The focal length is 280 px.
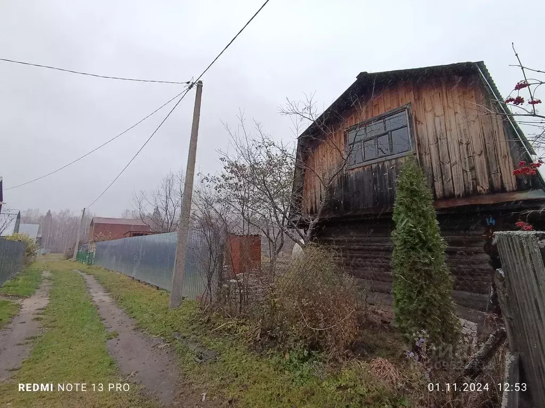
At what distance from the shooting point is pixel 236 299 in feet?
19.3

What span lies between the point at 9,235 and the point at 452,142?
3316 centimetres

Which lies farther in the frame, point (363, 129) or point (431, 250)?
point (363, 129)

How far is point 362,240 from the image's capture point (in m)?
7.75

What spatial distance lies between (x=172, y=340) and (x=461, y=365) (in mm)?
4728

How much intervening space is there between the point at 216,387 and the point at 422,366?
2.55 meters

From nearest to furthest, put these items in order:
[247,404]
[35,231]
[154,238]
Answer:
[247,404]
[154,238]
[35,231]

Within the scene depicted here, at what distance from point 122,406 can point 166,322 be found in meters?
3.21

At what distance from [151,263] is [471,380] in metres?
12.4

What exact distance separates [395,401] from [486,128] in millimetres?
5287

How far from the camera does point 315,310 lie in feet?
13.4

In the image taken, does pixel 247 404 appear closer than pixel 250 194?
Yes

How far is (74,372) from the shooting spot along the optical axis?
417 cm

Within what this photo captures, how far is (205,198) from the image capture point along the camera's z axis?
7.14m

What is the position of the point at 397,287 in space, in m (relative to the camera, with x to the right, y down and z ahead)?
(1.99, 1.33, 4.41)

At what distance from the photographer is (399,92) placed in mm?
7102

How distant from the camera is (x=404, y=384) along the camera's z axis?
3.03 meters

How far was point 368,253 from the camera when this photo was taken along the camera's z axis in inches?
297

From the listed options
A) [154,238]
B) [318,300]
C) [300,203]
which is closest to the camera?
[318,300]

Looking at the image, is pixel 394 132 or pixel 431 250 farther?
pixel 394 132

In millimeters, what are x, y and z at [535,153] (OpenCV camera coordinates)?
(3949, -756, 4160)

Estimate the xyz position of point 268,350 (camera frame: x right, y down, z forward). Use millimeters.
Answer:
(-63, 2339, 4398)

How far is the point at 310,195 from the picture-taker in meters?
8.73
